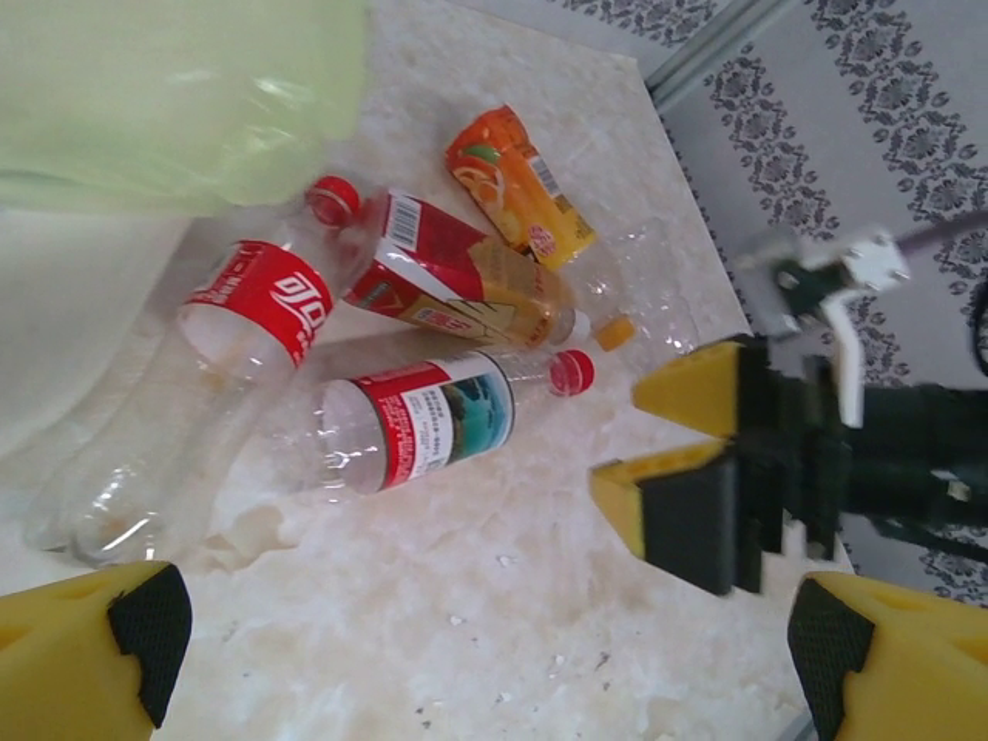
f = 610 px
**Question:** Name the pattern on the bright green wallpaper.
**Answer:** The wallpaper is grey, not green; its pattern is dark and ornate.

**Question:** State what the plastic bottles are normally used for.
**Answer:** Holding drinks

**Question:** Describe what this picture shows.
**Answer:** Several plastic drink bottles and an orange packet lie on a pale, marbled surface beside a translucent green object, with yellow and black gripper parts in view and patterned wallpaper behind.

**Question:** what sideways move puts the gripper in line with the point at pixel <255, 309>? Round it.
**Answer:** left 4 inches

